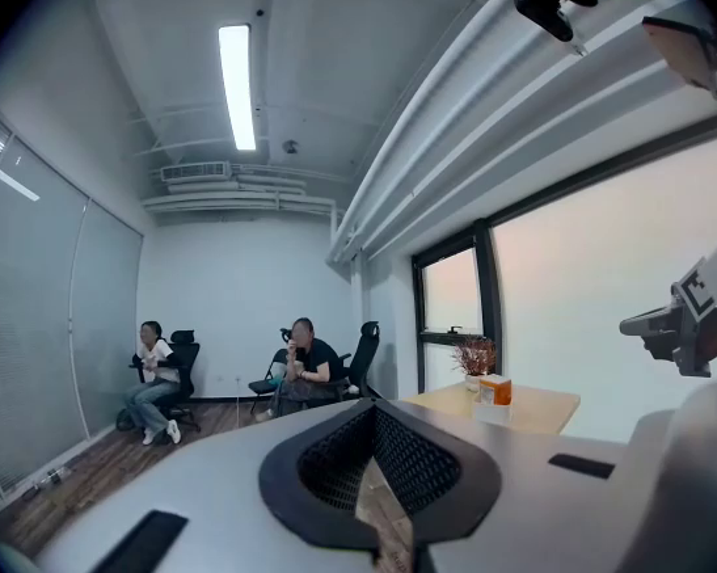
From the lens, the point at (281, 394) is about 4.9 feet away.
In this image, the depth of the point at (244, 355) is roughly 7.9 feet.
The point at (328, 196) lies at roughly 9.2 feet from the camera.
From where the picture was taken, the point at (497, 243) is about 4.0 feet away.
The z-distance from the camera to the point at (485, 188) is 3.1 feet.
